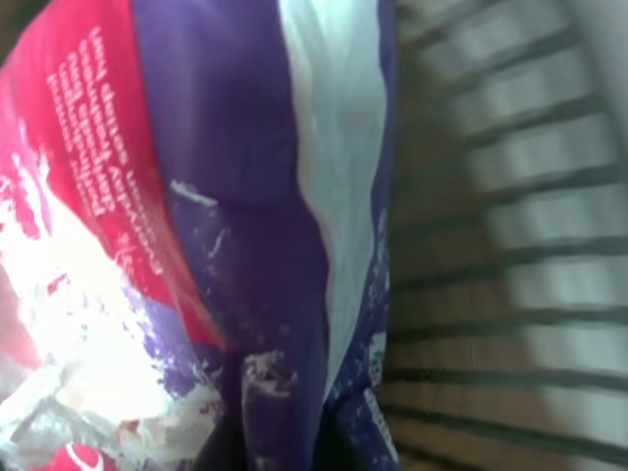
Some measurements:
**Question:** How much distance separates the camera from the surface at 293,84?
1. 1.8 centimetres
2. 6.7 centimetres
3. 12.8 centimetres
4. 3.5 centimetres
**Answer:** 2

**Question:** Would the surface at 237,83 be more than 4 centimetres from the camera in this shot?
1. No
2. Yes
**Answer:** 2

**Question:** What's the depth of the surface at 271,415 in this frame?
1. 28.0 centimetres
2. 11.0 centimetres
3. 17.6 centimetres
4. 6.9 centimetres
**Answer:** 4

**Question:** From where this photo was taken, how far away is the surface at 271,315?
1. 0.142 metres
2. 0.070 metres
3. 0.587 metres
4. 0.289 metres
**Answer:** 2

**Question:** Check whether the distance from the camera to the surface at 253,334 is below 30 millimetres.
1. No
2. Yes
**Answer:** 1

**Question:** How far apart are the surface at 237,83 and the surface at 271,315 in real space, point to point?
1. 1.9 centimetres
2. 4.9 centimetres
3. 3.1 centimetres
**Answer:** 3

